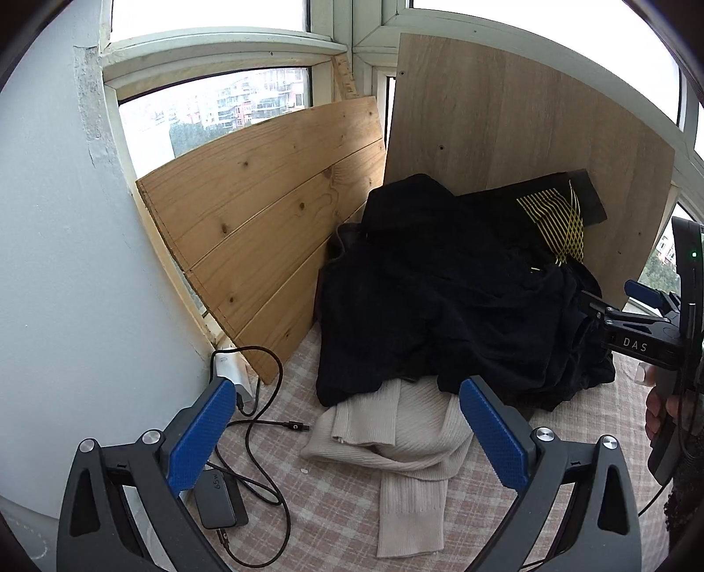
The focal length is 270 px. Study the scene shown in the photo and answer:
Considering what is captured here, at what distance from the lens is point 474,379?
9.8 cm

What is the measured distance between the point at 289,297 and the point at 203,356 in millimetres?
126

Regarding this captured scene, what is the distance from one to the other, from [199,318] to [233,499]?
201 mm

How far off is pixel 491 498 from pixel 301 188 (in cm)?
42.0

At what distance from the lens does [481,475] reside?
22.7cm

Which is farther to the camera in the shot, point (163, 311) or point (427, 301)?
point (427, 301)

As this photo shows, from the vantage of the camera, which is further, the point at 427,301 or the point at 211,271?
the point at 427,301

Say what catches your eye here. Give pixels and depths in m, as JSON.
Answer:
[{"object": "grey-brown board", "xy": [519, 123], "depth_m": 0.282}, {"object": "checked cloth", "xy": [325, 502], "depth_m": 0.217}, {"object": "cream ribbed knit garment", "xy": [405, 445], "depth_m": 0.227}, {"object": "pine board", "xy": [263, 237], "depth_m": 0.265}]

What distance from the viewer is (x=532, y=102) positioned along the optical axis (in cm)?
25.3

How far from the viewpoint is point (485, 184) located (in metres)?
0.358

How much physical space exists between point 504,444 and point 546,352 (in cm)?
20.9

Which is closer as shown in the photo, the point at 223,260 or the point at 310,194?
the point at 223,260

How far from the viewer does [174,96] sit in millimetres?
170

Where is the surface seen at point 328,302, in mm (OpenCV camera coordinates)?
(-27, 6, 339)

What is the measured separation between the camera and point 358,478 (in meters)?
0.236

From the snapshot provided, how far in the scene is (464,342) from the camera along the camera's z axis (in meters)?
0.243

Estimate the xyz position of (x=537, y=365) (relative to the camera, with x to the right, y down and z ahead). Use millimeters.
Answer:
(190, 69, 220)

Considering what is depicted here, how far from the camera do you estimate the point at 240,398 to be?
0.271 m
